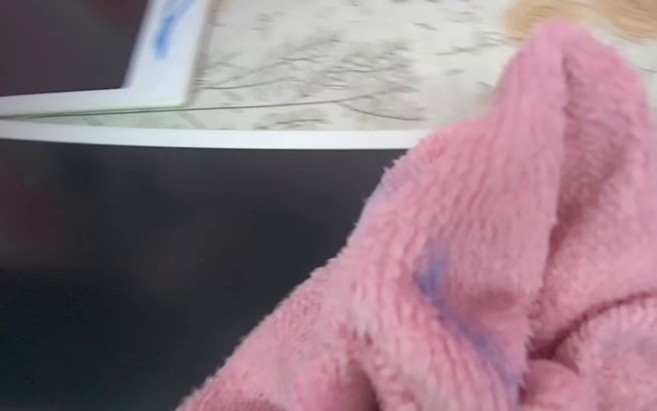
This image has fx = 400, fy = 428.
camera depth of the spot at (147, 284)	14.9 cm
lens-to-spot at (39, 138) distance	19.1 cm
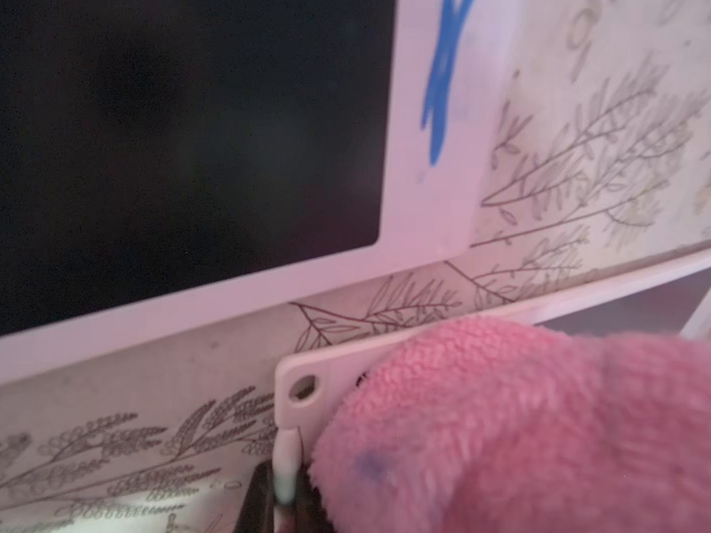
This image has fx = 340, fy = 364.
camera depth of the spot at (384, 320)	8.7 cm
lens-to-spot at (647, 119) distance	10.6 cm
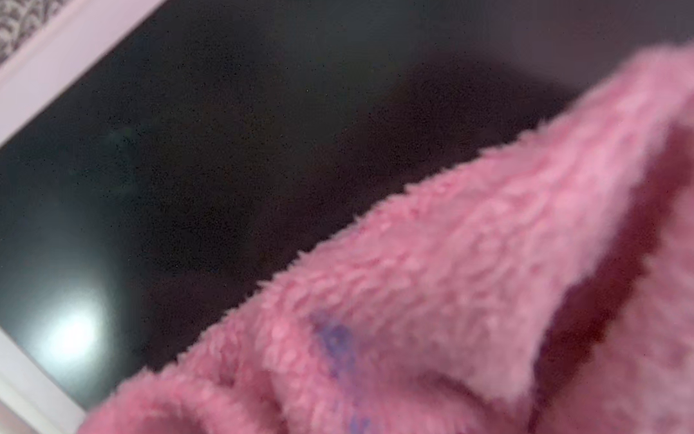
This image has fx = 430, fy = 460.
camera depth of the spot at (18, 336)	7.3 cm
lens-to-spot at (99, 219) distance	7.3 cm
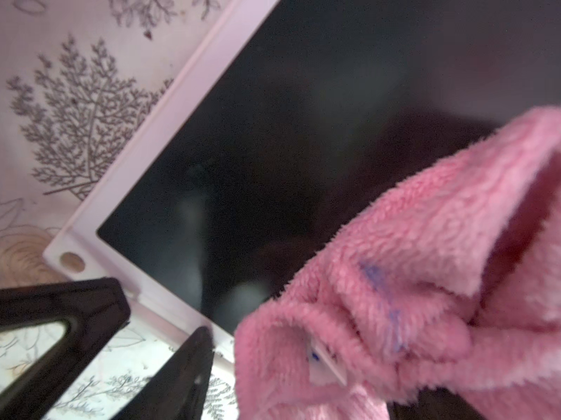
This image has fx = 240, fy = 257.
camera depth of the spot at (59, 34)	7.6 cm
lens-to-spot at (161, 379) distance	7.0 cm
